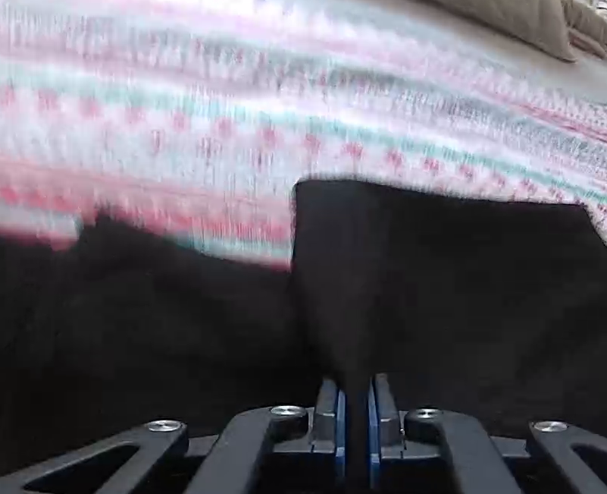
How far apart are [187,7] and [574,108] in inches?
17.38

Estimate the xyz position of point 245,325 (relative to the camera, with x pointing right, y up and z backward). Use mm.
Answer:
(-18, -25, -176)

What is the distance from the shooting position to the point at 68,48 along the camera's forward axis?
1.131 ft

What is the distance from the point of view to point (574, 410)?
0.196 m

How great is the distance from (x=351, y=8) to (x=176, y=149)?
1.389 feet

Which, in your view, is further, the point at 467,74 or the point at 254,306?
the point at 467,74

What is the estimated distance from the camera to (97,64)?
1.098 ft

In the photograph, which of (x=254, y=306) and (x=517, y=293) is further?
(x=517, y=293)

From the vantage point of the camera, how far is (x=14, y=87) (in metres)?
0.289

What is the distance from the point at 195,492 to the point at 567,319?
0.660 ft

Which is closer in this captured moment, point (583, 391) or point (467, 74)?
point (583, 391)

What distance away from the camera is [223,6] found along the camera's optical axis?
49.3cm

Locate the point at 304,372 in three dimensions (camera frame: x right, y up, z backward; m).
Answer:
(0.000, -0.039, -0.171)

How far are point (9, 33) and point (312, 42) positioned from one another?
0.853 feet

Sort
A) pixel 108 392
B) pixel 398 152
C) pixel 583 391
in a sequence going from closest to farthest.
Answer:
pixel 108 392 < pixel 583 391 < pixel 398 152

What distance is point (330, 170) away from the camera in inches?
12.29

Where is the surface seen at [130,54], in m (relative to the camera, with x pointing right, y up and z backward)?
(-0.120, 0.131, -0.360)

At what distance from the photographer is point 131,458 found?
82mm

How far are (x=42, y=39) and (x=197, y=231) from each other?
0.222 meters

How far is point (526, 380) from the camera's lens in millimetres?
202

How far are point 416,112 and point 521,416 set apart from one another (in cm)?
28.2

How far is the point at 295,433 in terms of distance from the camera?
0.107 meters

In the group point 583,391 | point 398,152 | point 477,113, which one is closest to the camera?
point 583,391
